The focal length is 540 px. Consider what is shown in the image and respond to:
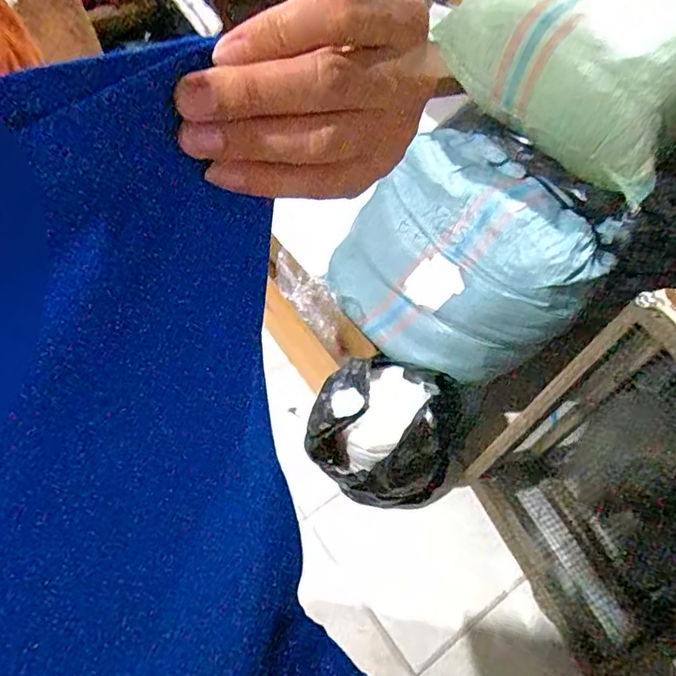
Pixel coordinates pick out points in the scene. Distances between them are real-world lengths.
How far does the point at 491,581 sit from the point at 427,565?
14.4cm

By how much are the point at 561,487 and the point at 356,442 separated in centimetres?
48.1

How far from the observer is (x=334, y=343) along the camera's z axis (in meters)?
1.465

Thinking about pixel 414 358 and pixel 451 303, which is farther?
pixel 414 358

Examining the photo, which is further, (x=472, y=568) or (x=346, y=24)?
(x=472, y=568)

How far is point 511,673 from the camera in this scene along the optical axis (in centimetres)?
113.1

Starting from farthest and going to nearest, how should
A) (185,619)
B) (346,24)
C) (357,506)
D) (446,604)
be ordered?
(357,506) → (446,604) → (185,619) → (346,24)

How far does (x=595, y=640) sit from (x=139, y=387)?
1137mm

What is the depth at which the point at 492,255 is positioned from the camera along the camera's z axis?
1.065m

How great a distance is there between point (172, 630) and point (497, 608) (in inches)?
36.88

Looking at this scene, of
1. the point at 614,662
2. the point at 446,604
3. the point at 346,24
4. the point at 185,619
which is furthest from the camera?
the point at 446,604

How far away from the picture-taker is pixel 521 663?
3.706 feet

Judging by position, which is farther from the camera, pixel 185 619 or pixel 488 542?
pixel 488 542

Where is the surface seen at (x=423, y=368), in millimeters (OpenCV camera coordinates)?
(202, 73, 1277)

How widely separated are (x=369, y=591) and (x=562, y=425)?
0.580m

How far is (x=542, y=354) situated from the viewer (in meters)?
1.178

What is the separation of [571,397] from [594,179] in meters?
0.468

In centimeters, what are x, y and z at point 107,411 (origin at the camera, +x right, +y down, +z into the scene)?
(-14.8, 4.7, 34.7)

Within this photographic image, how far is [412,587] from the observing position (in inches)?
48.35

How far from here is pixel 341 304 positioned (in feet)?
4.607

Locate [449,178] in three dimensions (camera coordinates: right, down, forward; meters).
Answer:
(0.233, -0.335, 1.129)

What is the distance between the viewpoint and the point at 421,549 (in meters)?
1.267

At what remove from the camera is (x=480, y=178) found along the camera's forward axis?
1.171 m
